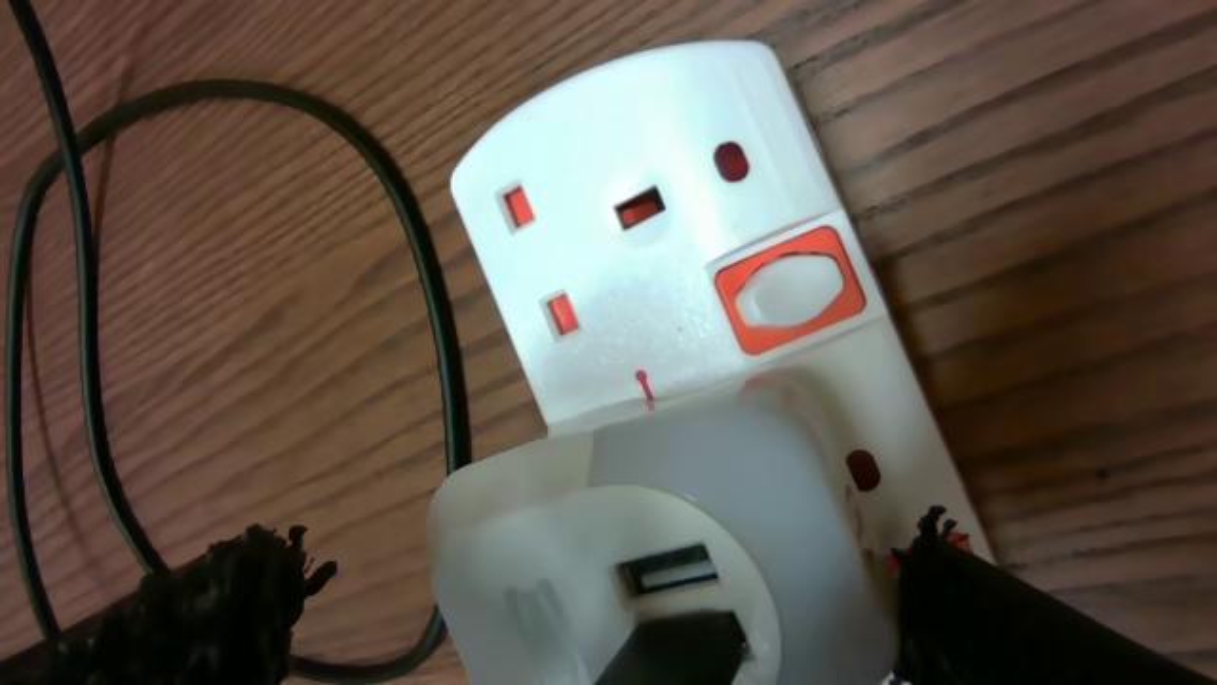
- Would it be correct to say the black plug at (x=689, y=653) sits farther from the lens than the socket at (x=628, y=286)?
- No
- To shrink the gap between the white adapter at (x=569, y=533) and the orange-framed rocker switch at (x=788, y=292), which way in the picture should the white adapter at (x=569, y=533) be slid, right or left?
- Right
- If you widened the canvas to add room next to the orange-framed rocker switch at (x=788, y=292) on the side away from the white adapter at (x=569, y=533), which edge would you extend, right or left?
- Right
